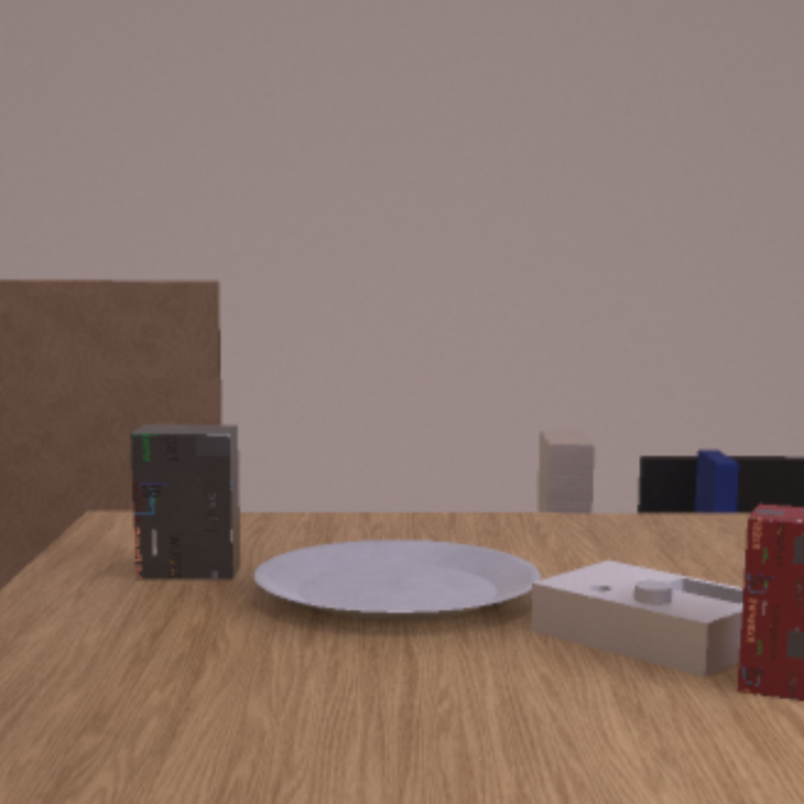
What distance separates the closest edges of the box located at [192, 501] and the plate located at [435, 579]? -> Roughly 3.0 cm.
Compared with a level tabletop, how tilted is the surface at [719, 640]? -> Roughly 90°.
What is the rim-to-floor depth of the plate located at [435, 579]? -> Roughly 1.4 cm.
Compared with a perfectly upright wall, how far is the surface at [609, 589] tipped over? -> Roughly 87°.
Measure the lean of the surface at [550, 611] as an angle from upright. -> Roughly 0°.
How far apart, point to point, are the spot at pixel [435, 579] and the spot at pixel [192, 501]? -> Roughly 21.6 cm.
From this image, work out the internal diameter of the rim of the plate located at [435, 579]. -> Roughly 22.7 cm.
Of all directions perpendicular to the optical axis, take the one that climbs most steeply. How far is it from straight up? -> Roughly 7°.
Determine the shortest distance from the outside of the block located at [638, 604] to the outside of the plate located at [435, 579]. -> Roughly 2.6 cm.
